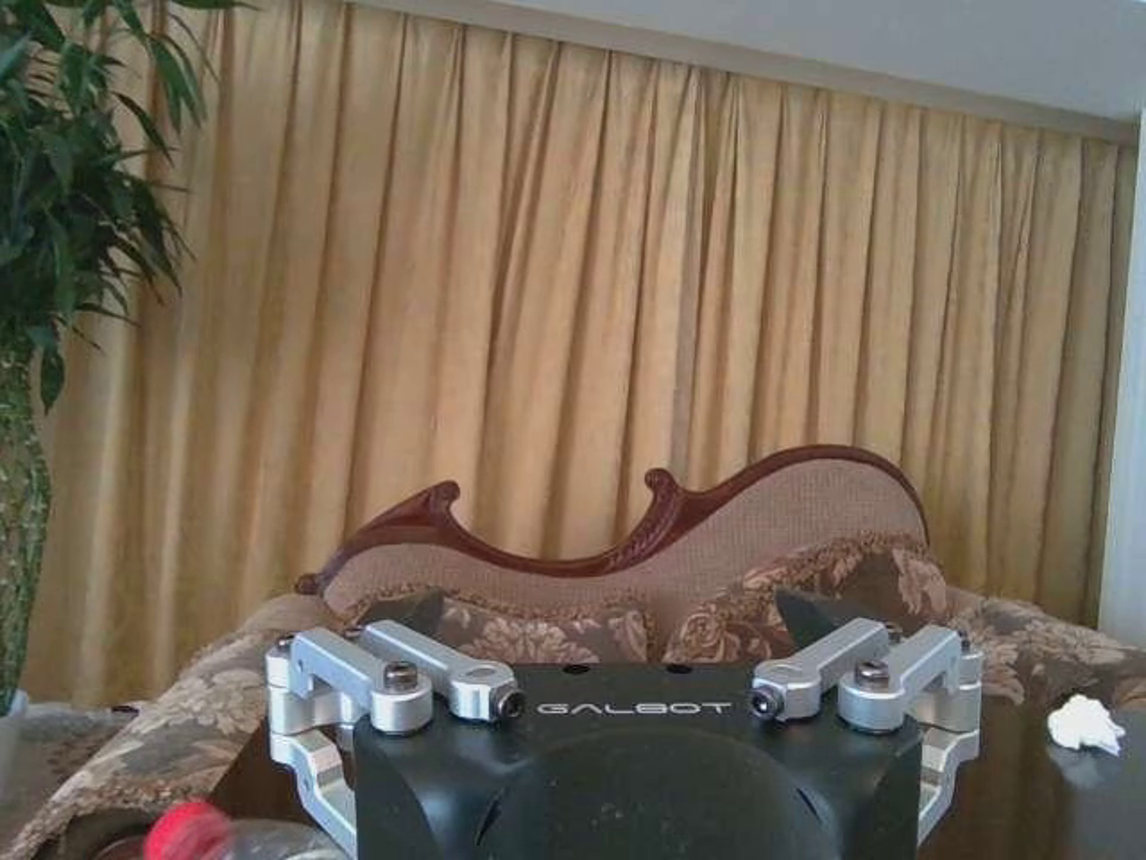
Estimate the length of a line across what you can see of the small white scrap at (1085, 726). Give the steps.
Actual size ≈ 4.1 cm
Edges: (1083, 745), (1089, 699)
Apparent size = √((1089 − 1083)² + (745 − 699)²) = 46 px
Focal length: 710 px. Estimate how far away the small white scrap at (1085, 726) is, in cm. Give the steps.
Depth = focal length × actual size ÷ apparent size = 710 × 4.1 ÷ 46 = 63.3 cm
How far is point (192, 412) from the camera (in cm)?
218.3
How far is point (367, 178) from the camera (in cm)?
227.4
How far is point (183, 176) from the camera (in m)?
2.174
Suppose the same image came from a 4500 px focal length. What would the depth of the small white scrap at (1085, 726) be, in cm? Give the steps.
Depth = focal length × actual size ÷ apparent size = 4500 × 4.1 ÷ 46 = 401.1 cm
